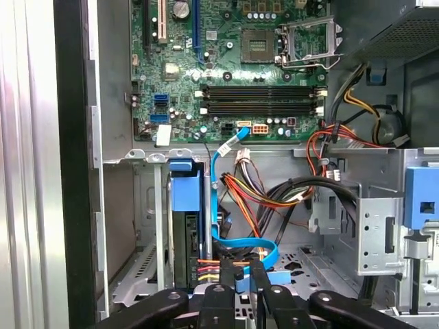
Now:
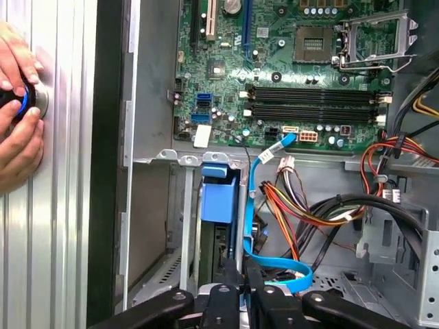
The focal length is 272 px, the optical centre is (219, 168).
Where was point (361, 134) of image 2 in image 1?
[304, 124]
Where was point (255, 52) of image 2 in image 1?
[206, 54]
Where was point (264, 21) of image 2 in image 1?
[212, 25]
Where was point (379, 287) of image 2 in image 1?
[329, 255]
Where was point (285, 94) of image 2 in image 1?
[236, 92]
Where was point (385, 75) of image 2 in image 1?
[320, 71]
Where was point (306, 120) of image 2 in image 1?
[257, 114]
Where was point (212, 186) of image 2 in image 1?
[180, 179]
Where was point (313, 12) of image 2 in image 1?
[256, 17]
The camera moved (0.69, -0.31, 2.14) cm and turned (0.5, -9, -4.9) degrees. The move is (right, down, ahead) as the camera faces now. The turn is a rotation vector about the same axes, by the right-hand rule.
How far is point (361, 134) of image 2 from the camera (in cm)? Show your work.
Same point in image 1: (304, 124)
Lens distortion: small
Without the rotation = (304, 124) rotated by (-0.5, 9, 4.9) degrees = (357, 133)
Shift in x = 357 − 361 = -4 px, too small to triangulate
Depth ≈ 30.3 cm
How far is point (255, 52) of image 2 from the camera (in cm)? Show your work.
Same point in image 1: (206, 54)
Lens distortion: small
Without the rotation = (206, 54) rotated by (-0.5, 9, 4.9) degrees = (259, 57)
Shift in y = 57 − 52 = 5 px, too small to triangulate
Depth ≈ 30.4 cm
